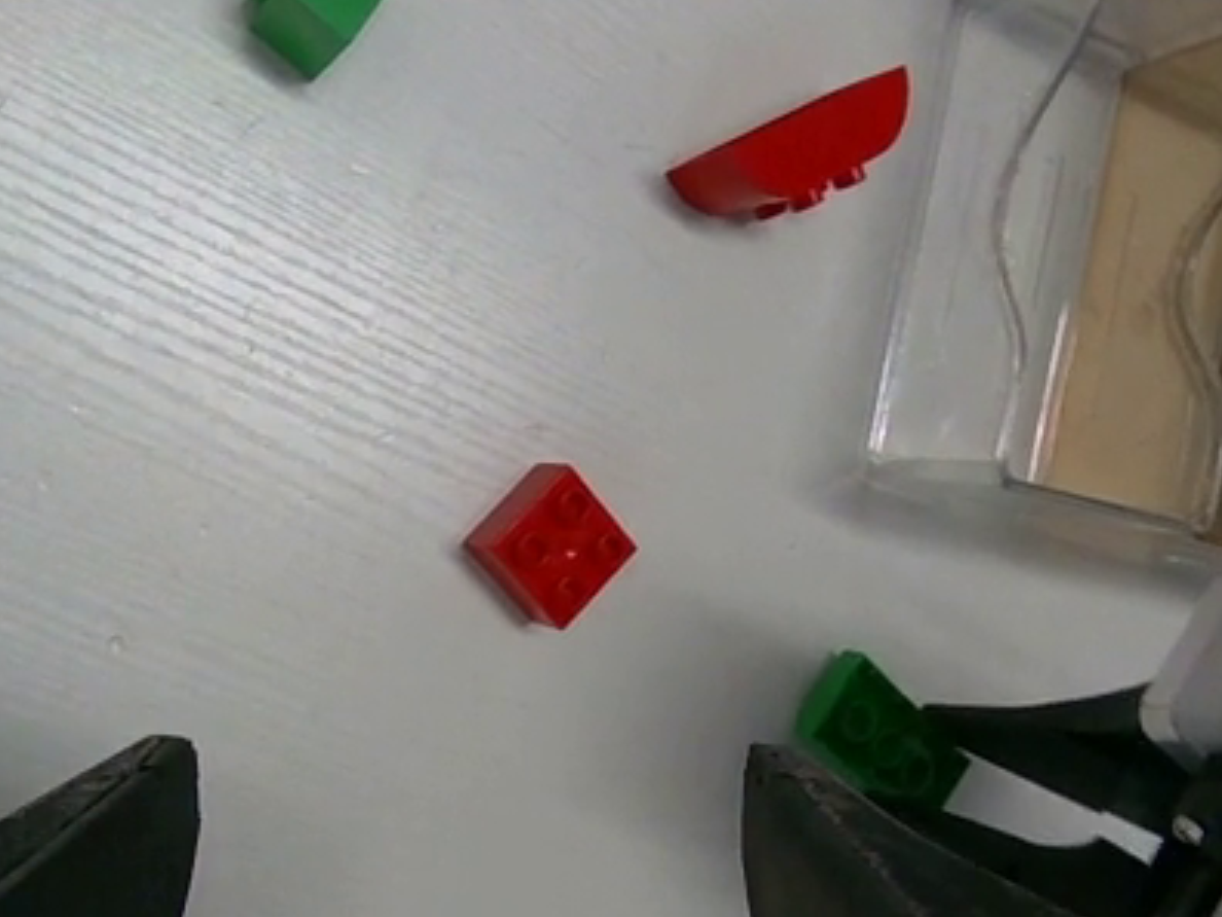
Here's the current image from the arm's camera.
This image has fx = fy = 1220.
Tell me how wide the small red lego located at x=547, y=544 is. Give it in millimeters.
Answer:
Approximately 35 mm.
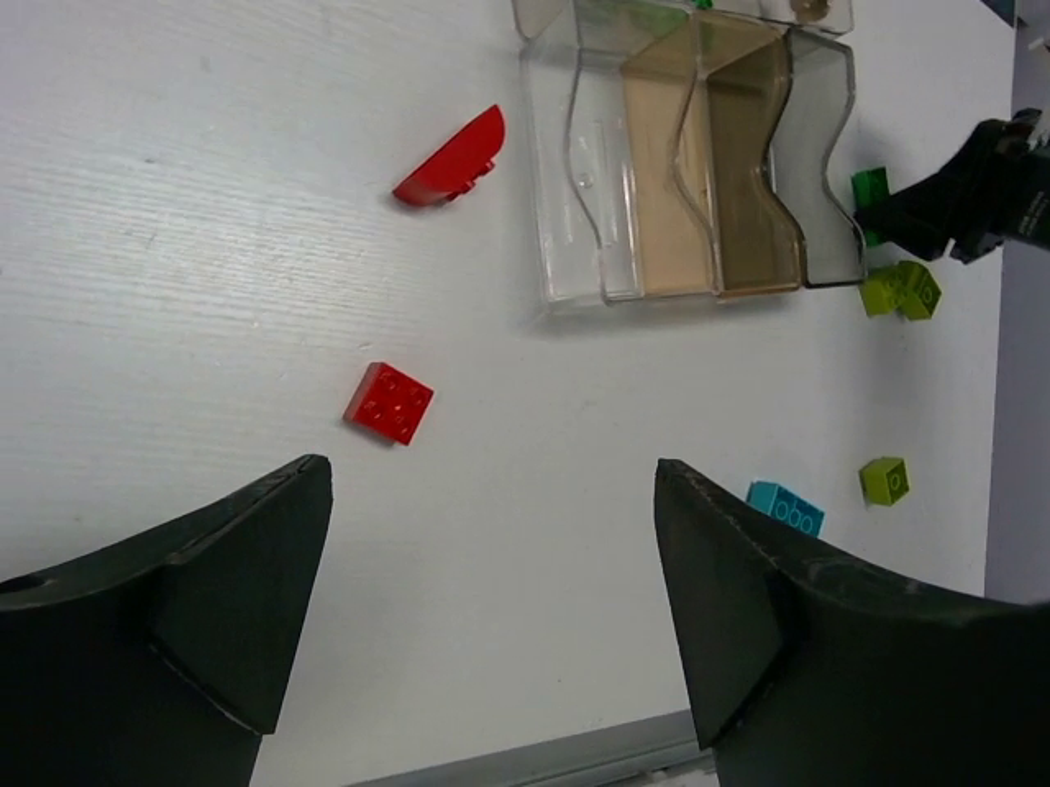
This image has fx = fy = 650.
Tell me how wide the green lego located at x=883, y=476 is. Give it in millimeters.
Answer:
Approximately 38 mm.
